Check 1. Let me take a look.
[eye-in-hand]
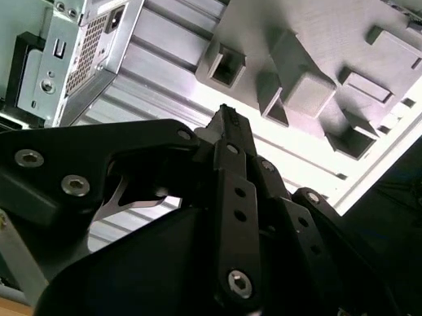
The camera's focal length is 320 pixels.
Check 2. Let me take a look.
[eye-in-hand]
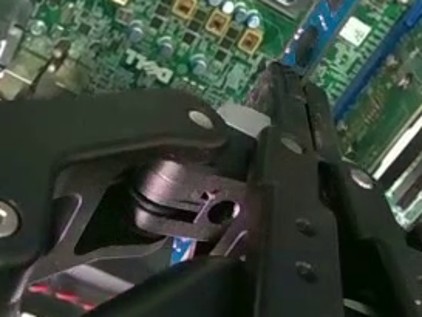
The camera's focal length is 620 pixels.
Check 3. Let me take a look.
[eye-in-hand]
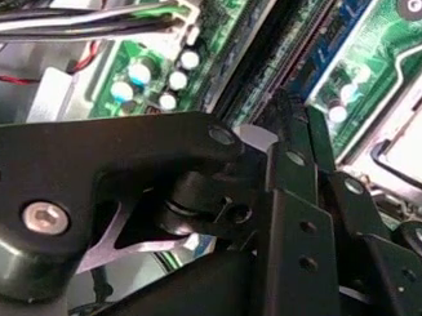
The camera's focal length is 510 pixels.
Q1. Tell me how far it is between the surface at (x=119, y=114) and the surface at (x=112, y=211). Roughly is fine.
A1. approx. 0.10 metres

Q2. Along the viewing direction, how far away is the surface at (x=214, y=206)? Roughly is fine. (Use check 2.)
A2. approx. 0.12 metres

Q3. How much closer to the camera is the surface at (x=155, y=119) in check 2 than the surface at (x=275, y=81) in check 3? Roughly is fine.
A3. 0.07 metres

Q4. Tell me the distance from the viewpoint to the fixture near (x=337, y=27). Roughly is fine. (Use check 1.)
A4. approx. 0.32 metres

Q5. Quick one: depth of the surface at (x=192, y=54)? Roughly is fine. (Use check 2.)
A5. approx. 0.32 metres

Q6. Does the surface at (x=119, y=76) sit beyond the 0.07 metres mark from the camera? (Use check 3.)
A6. yes

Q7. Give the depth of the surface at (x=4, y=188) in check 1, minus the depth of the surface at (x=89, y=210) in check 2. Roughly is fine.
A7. -0.03 metres

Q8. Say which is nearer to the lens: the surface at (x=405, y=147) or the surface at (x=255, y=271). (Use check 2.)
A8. the surface at (x=255, y=271)

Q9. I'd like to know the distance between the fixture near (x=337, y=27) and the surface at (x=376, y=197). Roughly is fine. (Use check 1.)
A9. approx. 1.25 metres

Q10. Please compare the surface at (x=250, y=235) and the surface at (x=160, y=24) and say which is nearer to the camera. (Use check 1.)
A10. the surface at (x=250, y=235)

